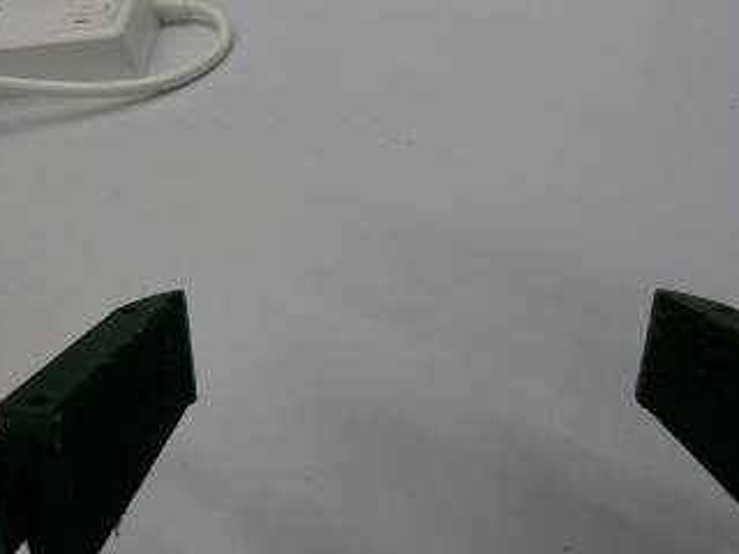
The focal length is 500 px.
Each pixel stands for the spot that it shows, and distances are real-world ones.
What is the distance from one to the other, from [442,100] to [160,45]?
162 millimetres

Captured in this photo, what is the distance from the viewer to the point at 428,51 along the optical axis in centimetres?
25.2

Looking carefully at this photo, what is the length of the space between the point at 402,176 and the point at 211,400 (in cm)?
10.7

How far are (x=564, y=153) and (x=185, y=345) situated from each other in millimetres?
164

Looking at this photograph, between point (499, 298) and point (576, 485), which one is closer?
point (576, 485)

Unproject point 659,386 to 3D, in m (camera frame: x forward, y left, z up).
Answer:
(0.089, -0.052, -0.020)

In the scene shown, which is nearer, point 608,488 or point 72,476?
point 72,476

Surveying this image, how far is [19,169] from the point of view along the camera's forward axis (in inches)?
8.26

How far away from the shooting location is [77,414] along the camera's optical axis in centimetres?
6.2

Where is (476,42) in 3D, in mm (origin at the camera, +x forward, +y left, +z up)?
(255, -55, 120)

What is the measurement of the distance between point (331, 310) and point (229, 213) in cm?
6.0

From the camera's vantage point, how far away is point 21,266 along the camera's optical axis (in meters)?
0.174

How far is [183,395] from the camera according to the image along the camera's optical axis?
90 mm

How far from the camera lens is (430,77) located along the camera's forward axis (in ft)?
0.776

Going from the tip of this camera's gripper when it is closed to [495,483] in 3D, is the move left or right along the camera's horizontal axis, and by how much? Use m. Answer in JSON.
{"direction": "right", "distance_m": 0.022}

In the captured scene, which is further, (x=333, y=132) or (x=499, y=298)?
(x=333, y=132)

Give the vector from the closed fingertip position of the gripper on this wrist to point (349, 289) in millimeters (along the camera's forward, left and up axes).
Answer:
(48, 15, 2)

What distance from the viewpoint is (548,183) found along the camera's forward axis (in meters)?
0.186

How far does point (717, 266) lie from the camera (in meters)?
0.158

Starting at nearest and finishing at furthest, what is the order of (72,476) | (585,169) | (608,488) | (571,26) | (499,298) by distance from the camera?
(72,476), (608,488), (499,298), (585,169), (571,26)

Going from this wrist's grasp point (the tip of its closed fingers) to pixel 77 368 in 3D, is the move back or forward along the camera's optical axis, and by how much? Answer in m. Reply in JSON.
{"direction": "back", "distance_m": 0.046}

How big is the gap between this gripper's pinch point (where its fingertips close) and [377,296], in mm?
46

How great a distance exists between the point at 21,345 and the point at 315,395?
0.094 m

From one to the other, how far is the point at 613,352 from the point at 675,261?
44mm

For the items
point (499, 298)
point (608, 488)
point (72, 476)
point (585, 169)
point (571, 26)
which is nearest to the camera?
point (72, 476)

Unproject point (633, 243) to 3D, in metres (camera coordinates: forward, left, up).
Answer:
(0.166, -0.088, 0.011)

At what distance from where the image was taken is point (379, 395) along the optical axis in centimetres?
13.7
